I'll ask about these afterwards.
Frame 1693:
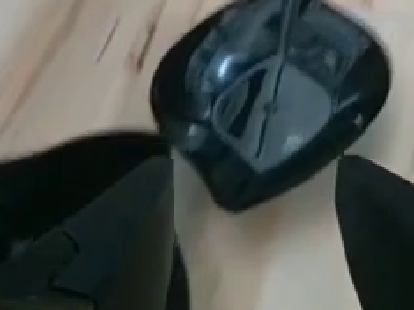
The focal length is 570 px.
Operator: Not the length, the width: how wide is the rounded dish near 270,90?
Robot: Probably around 8.3 cm.
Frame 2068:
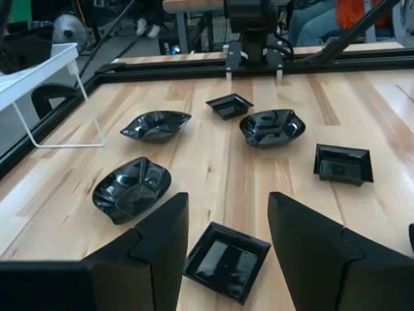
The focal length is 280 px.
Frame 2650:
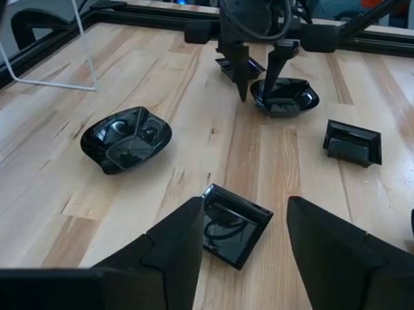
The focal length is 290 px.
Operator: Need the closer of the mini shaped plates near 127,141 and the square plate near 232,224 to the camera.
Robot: The square plate.
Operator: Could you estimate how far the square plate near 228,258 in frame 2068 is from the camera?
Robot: It's about 25.2 cm away.
